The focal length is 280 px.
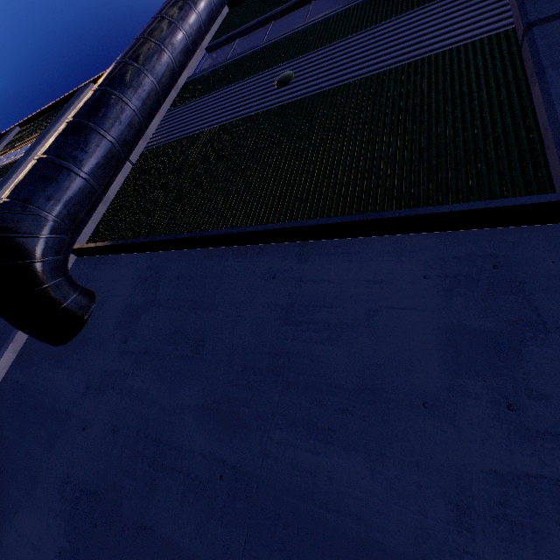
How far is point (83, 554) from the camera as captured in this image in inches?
100

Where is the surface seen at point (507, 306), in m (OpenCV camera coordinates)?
(1.69, 0.20, 2.07)

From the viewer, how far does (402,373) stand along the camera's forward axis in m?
2.15

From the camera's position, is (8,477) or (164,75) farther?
(164,75)

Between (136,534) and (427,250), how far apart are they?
3567 mm

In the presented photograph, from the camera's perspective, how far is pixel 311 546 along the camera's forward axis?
189 cm

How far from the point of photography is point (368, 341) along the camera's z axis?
2373mm

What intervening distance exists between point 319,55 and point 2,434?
790cm

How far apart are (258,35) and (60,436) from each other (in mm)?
9648

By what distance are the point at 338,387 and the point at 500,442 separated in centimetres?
107

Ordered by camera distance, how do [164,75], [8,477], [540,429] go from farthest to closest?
[164,75] → [8,477] → [540,429]

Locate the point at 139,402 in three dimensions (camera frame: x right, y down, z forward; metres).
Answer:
(-1.56, 1.35, 3.11)

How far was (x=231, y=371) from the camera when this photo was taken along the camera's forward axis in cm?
280

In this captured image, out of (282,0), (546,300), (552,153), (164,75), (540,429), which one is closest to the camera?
(540,429)

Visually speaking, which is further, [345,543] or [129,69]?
[129,69]

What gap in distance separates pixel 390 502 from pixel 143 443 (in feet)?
7.69

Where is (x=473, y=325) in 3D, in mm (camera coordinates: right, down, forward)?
(1459, 339, 2107)

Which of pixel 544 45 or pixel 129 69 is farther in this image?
pixel 129 69

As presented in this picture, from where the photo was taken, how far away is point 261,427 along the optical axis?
2.41m

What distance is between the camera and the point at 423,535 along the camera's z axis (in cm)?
169

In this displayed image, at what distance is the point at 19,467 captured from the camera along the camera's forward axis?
3.40 meters

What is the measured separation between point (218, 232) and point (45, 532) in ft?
11.8

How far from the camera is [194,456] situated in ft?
8.33
